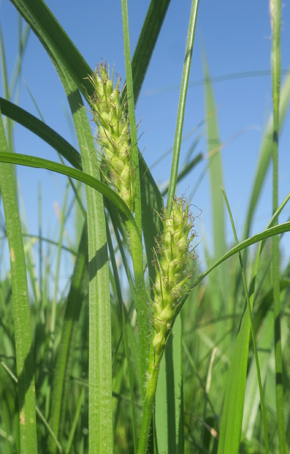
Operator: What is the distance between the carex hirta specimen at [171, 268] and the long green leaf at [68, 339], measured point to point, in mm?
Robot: Approx. 41 mm.
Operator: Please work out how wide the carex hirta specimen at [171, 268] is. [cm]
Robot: Approx. 0.6 cm.
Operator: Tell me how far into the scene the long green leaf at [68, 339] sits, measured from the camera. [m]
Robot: Approx. 0.103 m.
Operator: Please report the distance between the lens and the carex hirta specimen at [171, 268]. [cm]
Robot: Approx. 7.4 cm.
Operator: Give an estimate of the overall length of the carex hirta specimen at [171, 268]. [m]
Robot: Approx. 0.026 m.
